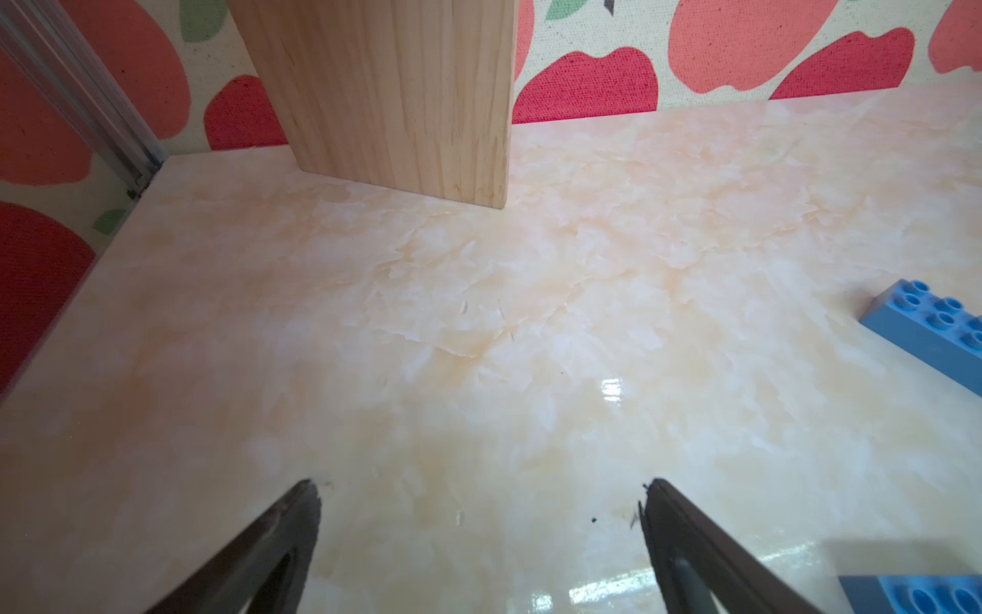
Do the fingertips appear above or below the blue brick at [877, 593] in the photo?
above

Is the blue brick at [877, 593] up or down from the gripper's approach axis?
down

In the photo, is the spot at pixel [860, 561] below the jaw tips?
yes

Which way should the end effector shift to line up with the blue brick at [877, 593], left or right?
right

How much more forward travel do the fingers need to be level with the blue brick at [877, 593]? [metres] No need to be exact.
0.01

